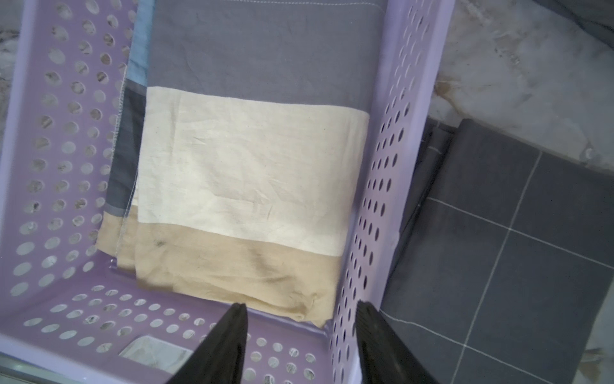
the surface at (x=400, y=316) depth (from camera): 184 mm
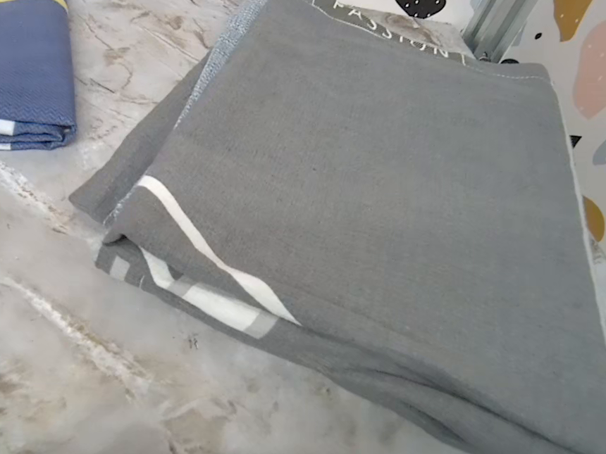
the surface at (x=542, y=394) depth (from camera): 182 mm
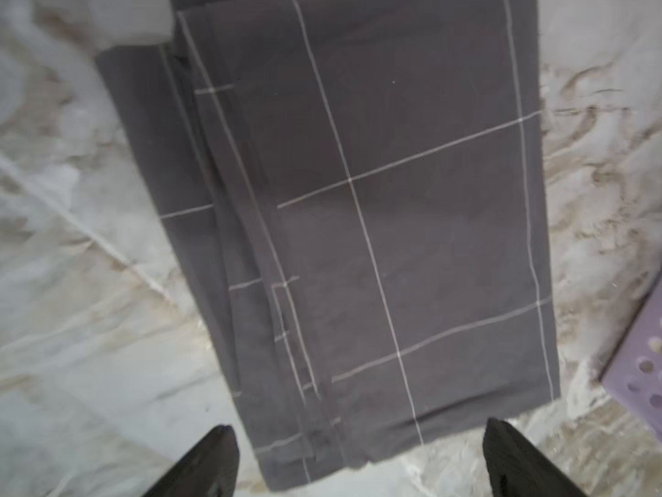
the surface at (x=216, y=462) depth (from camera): 83 mm
